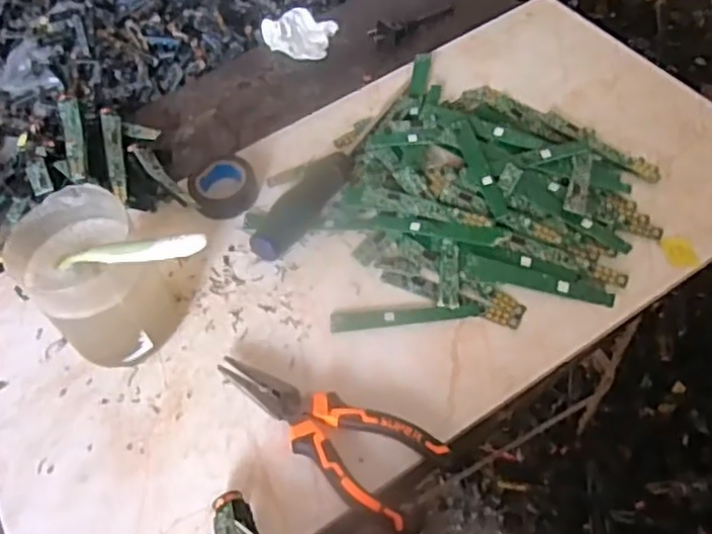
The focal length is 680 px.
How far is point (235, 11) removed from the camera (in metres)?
1.272

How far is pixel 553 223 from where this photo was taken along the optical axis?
484 mm

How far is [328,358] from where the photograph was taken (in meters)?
0.446

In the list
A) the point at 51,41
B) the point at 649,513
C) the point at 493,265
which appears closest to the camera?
the point at 493,265

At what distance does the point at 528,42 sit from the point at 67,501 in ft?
1.666

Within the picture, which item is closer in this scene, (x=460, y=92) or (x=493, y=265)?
(x=493, y=265)

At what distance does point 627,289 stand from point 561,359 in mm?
70

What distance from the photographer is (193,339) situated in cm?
45.8

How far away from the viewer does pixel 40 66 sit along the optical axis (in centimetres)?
126.6

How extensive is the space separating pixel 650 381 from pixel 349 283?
524 mm

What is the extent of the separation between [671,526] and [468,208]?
0.466 metres

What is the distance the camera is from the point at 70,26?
1292 mm

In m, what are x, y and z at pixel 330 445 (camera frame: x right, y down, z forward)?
(-0.015, 0.104, 0.401)

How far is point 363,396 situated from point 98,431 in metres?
0.168

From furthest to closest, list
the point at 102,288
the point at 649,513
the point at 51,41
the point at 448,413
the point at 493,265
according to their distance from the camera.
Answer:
the point at 51,41 > the point at 649,513 > the point at 493,265 > the point at 448,413 > the point at 102,288

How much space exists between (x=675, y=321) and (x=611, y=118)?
15.98 inches

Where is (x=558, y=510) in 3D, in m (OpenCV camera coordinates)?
(0.232, 0.278, 0.790)

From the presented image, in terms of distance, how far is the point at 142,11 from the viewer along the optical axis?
1284 mm

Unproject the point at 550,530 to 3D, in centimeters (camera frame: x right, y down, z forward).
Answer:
(22.0, 29.8, 78.2)

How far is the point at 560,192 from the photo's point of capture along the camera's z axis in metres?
0.493

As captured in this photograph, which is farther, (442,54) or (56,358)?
(442,54)

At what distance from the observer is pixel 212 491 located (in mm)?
402
